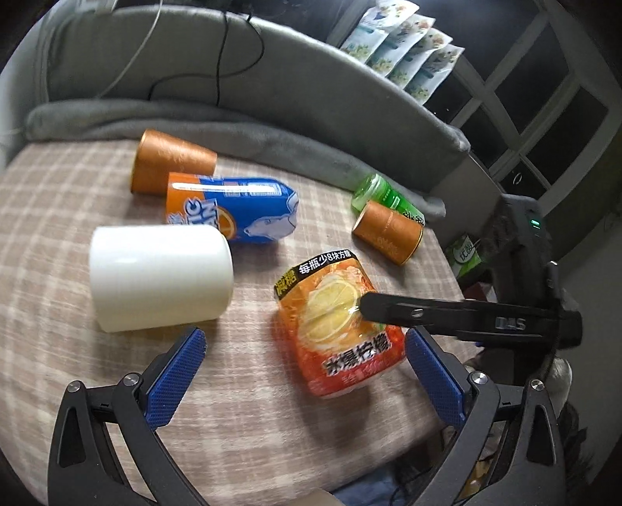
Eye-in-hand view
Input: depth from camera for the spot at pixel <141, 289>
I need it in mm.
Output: 113 mm.
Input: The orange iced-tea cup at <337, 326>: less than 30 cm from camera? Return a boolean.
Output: True
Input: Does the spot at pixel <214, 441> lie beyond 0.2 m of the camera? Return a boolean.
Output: False
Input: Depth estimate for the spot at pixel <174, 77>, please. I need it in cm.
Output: 22.0 cm.
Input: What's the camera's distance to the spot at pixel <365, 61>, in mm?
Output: 362 mm.
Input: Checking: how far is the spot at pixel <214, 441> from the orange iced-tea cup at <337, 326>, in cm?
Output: 12.5 cm.
